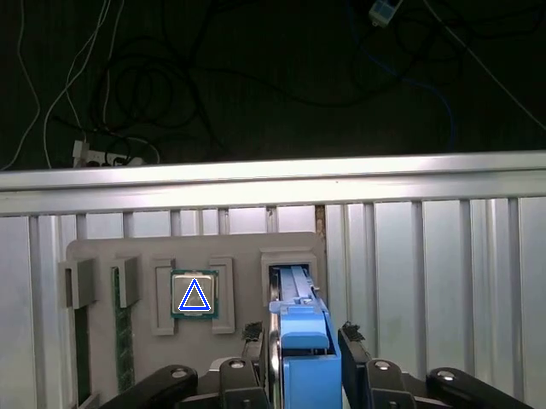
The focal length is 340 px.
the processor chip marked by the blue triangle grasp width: 3.6 centimeters
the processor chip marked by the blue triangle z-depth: 25.9 centimeters
